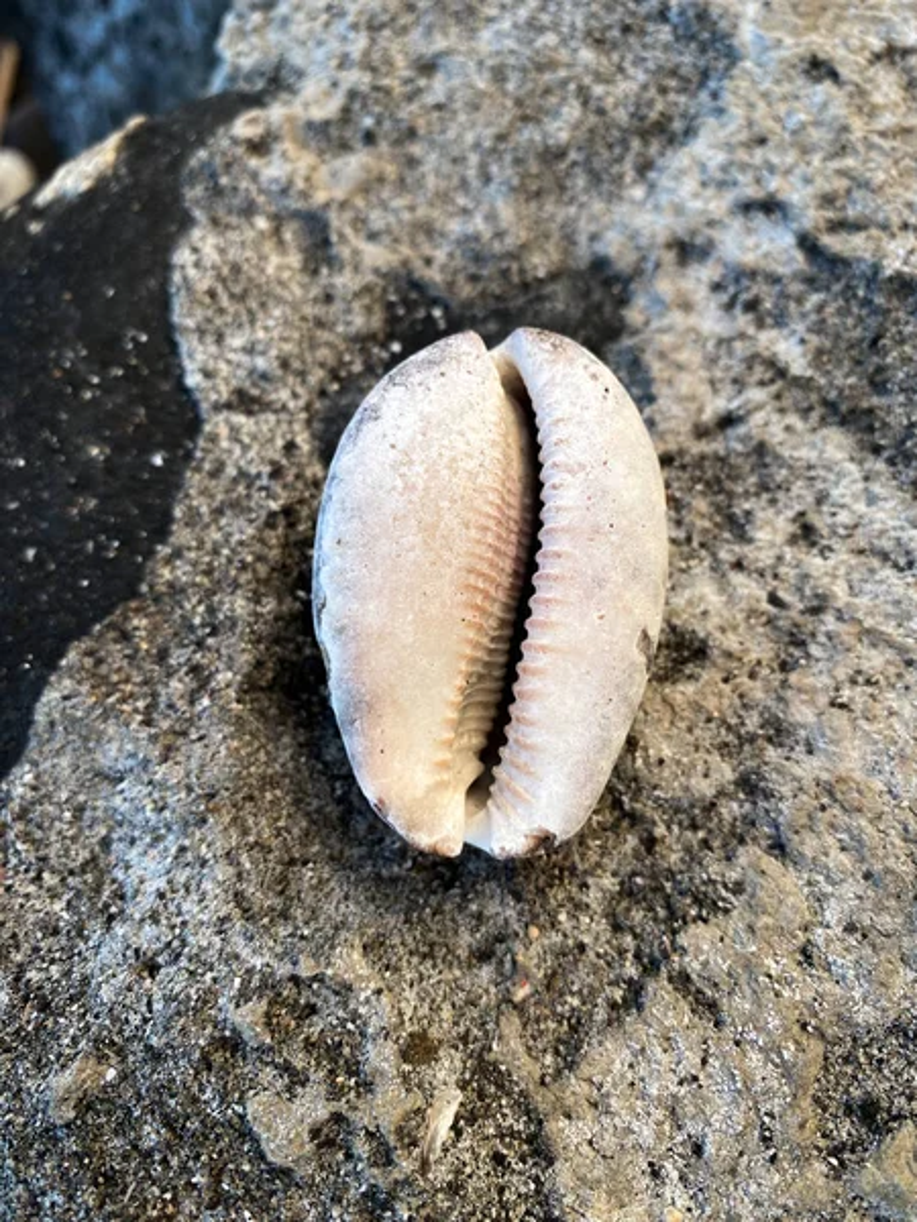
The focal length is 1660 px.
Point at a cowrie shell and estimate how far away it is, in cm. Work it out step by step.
Location: (490, 589)
Endpoints: (473, 842), (514, 332)
Apparent size = √((514 − 473)² + (842 − 332)²) = 512 px
True size ≈ 5.8 cm
Depth = focal length × true size / apparent size = 1660 × 5.8 / 512 = 18.8 cm
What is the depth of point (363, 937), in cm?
19.3
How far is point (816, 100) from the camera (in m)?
0.215
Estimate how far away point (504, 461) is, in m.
0.193
